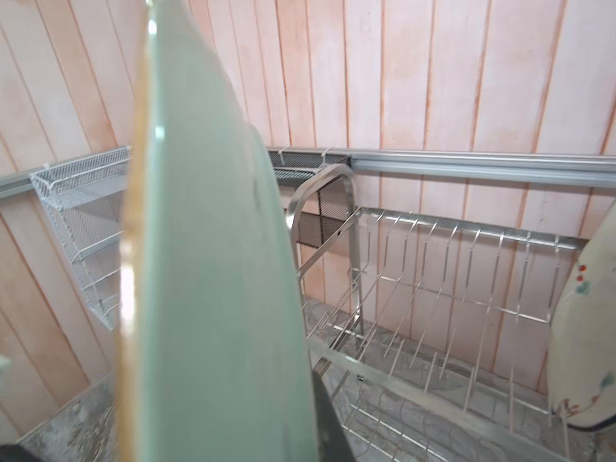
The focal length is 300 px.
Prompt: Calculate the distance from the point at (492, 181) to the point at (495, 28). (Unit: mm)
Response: 200mm

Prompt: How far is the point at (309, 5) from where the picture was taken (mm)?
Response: 527mm

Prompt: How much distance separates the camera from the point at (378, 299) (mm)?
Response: 713mm

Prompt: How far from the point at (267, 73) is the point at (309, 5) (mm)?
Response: 151mm

